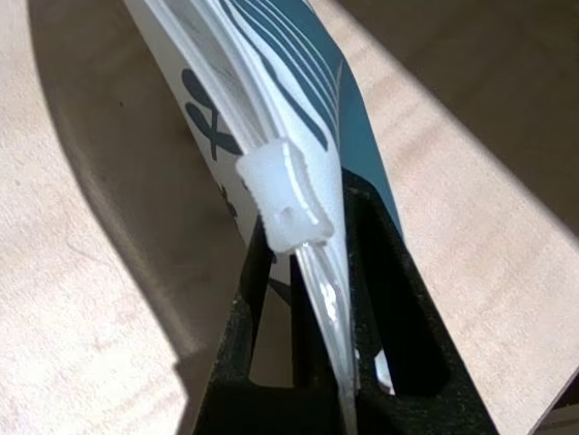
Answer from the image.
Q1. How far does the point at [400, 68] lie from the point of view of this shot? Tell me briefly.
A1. Looks like 20.9 cm.

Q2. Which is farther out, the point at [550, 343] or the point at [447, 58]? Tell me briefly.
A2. Looks like the point at [447, 58].

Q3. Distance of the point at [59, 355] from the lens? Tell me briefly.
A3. Somewhere near 14.6 cm.

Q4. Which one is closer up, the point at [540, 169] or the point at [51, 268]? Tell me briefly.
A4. The nearer one is the point at [51, 268].

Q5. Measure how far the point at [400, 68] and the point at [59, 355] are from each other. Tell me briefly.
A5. I'd say 13.2 cm.

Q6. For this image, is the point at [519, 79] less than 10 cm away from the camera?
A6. No

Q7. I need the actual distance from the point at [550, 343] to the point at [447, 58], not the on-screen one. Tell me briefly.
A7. roughly 9.4 cm

